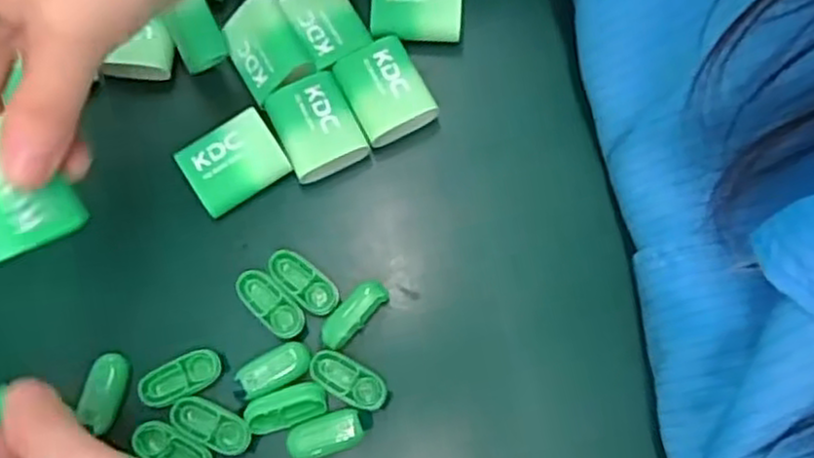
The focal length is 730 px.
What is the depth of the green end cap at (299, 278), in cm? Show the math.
Edge pixels: (274, 252), (333, 309)
Actual span ≈ 3.6 cm
Apparent span = sqrt((333 - 274)^2 + (309 - 252)^2) = 82 px
Depth = focal length * actual span / apparent span = 730 * 3.6 / 82 = 32.0 cm
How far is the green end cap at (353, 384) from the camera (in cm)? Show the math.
Edge pixels: (311, 359), (385, 402)
Actual span ≈ 3.6 cm
Apparent span = sqrt((385 - 311)^2 + (402 - 359)^2) = 86 px
Depth = focal length * actual span / apparent span = 730 * 3.6 / 86 = 30.6 cm
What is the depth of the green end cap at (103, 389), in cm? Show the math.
Edge pixels: (118, 352), (90, 432)
Actual span ≈ 3.6 cm
Apparent span = sqrt((118 - 90)^2 + (432 - 352)^2) = 85 px
Depth = focal length * actual span / apparent span = 730 * 3.6 / 85 = 30.9 cm
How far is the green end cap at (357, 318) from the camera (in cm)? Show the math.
Edge pixels: (382, 284), (323, 344)
Actual span ≈ 3.6 cm
Apparent span = sqrt((382 - 323)^2 + (344 - 284)^2) = 84 px
Depth = focal length * actual span / apparent span = 730 * 3.6 / 84 = 31.3 cm
